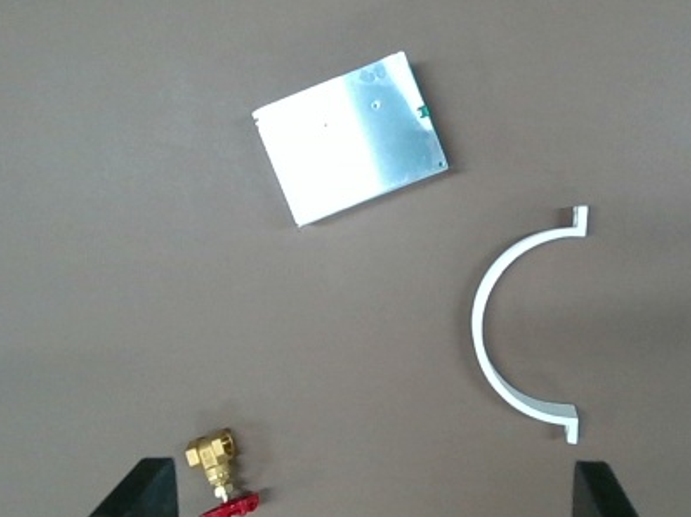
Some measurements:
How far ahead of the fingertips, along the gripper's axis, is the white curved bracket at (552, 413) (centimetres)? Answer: The white curved bracket at (552, 413): 39.2 centimetres.
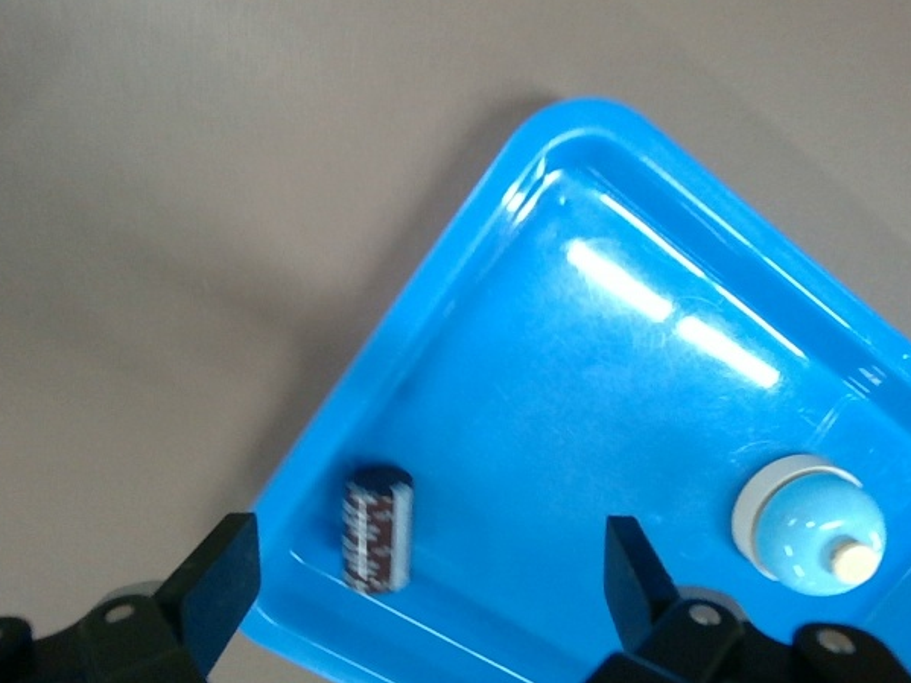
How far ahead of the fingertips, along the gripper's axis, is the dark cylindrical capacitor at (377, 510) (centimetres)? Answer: The dark cylindrical capacitor at (377, 510): 7.4 centimetres.
